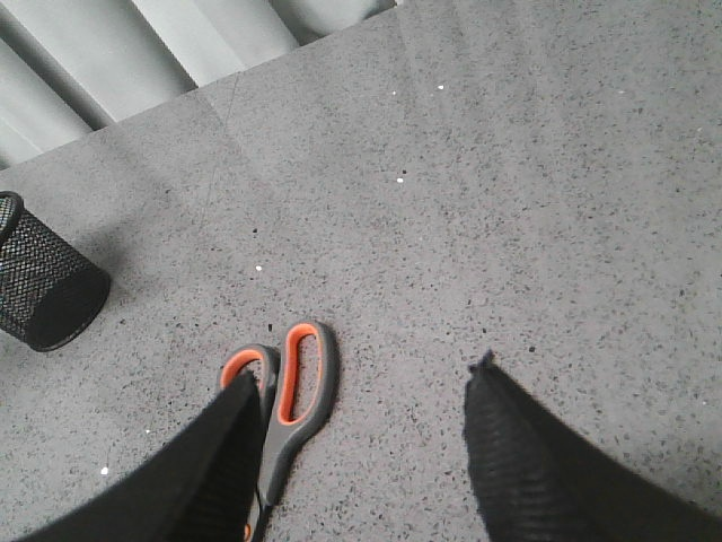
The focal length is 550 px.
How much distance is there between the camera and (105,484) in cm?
34.2

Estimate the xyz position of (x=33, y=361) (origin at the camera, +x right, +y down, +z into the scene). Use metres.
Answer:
(-0.260, 0.083, 0.449)

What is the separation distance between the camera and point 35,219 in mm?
405

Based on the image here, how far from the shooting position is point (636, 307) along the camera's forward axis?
284 millimetres

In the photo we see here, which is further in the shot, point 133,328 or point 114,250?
point 114,250

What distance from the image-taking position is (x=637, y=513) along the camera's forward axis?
63 millimetres

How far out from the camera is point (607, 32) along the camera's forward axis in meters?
0.43

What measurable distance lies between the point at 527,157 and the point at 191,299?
0.27 meters

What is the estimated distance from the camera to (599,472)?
0.07 m

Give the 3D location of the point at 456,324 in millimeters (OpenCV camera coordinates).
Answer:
(57, 38, 320)

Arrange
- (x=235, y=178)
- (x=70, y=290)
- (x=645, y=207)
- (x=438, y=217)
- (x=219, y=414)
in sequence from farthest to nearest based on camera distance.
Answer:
(x=235, y=178)
(x=70, y=290)
(x=438, y=217)
(x=645, y=207)
(x=219, y=414)

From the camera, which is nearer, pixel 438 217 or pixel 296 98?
pixel 438 217

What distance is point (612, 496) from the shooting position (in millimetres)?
67

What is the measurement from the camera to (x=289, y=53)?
0.61 metres

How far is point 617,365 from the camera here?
0.27 metres

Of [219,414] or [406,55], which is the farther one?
[406,55]

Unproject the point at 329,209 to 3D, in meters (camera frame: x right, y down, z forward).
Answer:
(-0.021, -0.037, 0.427)

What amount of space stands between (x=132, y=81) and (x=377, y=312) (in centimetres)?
45.1

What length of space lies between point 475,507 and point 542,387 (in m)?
0.07

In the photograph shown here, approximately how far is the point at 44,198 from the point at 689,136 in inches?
24.42

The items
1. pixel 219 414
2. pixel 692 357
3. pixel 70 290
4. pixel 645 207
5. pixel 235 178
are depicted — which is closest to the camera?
pixel 219 414

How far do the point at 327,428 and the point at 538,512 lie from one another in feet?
0.81

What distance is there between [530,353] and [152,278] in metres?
0.31
